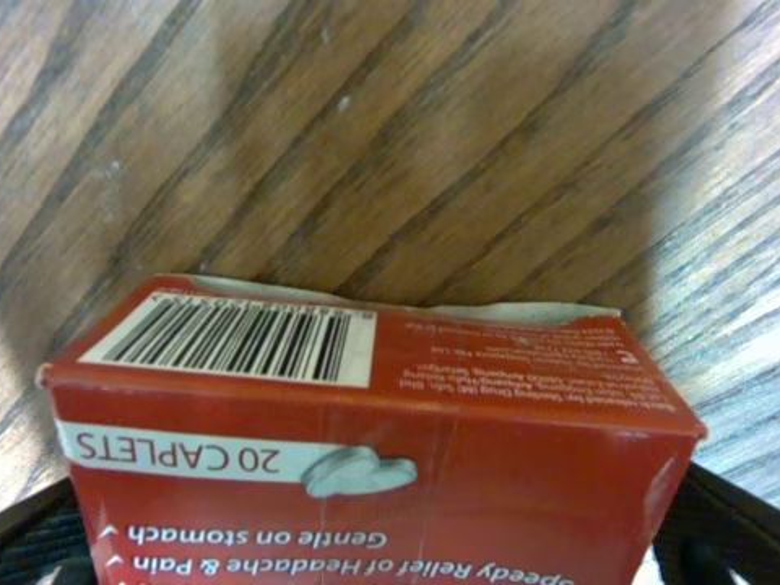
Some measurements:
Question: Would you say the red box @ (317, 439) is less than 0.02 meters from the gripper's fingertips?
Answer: No.

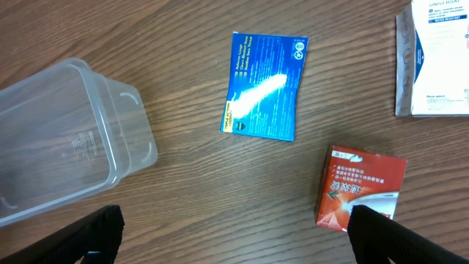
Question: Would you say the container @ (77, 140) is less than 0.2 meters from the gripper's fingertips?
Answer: No.

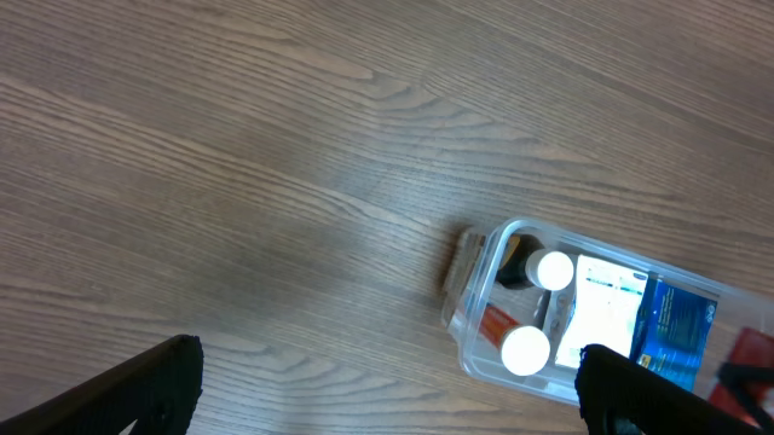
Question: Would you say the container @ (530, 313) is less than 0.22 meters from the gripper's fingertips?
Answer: No.

